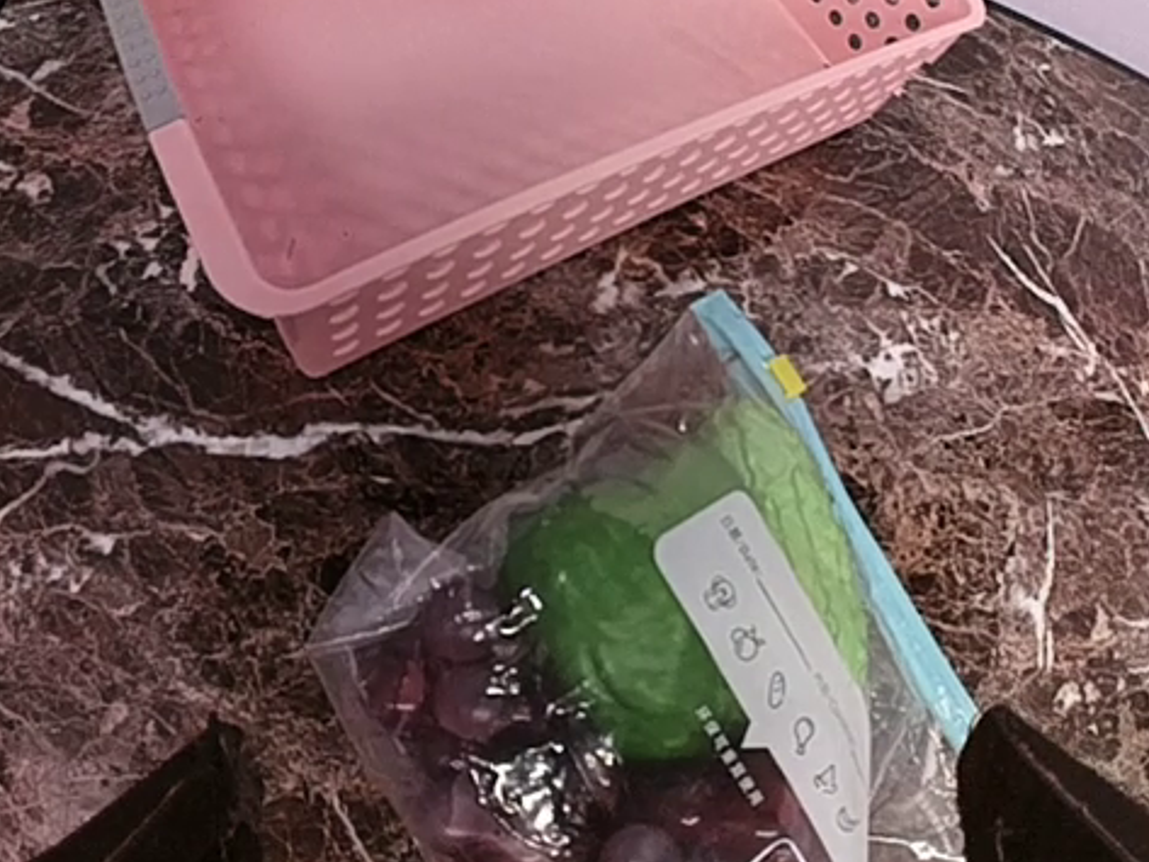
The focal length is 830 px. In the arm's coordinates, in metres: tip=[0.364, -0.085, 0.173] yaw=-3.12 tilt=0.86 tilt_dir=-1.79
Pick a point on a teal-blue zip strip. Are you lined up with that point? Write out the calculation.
Teal-blue zip strip: at (742, 343)
Where the gripper would land, going straight down: (500, 725)
Error right in the image ≈ 0.083 m
Error up in the image ≈ 0.118 m
Image right, in the arm's axes = (cos(yaw), sin(yaw)) = (cos(-3.12), sin(-3.12)) = (-1.000, -0.022)
Image up, in the arm's axes = (-sin(yaw), cos(yaw)) = (0.022, -1.000)
Move = error right × image right + error up × image up = 0.083 × (-1.000, -0.022) + 0.118 × (0.022, -1.000) = (-0.080, -0.120) m
New position = tip + move = (0.364, -0.085) + (-0.080, -0.120) = (0.284, -0.205) m
Length of the move = √((-0.080)² + (-0.120)²) = 0.144 m
Lined up (within 0.02 m)? 0.144 ≥ 0.02, so no
